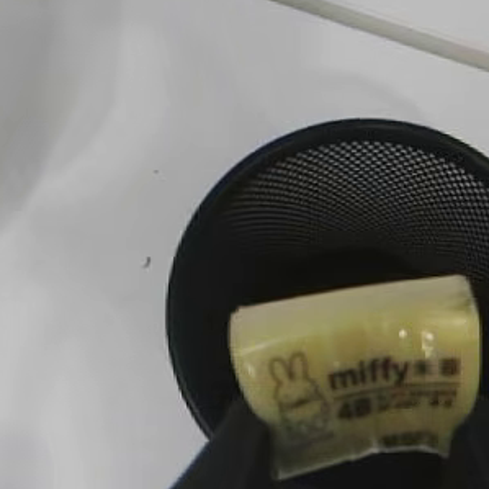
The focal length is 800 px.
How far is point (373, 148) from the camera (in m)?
0.18
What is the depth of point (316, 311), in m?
0.11
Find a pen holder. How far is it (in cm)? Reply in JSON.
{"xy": [370, 228], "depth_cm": 23.8}
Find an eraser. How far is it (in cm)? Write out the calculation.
Position in the image: (355, 365)
Endpoints: (242, 394), (480, 360)
Span in the image = sqrt((480 - 242)^2 + (394 - 360)^2) = 240 px
Physical span ≈ 3.2 cm
Distance = focal length * physical span / span in the image = 800 * 3.2 / 240 = 10.7 cm
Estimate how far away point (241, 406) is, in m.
0.11
